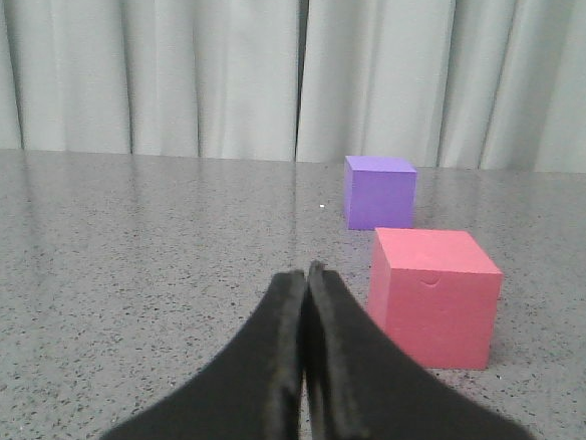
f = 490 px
- greater camera distance (the purple cube, the surface at (68, 386)): the purple cube
- depth to the pink cube: 265 mm
- the surface at (118, 264) distance from the surface at (453, 50): 533 mm
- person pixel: not in this picture
